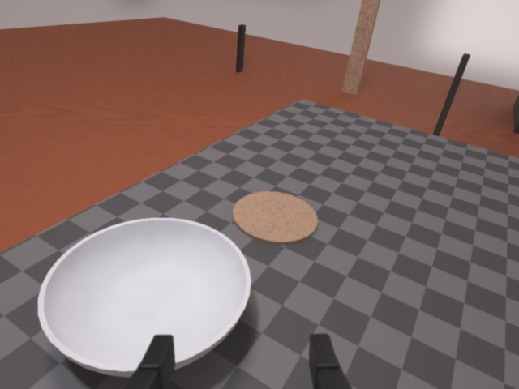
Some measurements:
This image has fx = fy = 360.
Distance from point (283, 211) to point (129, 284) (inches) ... 7 inches
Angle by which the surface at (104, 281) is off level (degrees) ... 34°
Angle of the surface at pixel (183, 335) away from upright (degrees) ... 90°
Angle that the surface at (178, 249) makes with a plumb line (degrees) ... 44°
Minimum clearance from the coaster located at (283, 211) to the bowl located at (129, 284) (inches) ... 2 inches
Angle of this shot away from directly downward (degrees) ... 58°
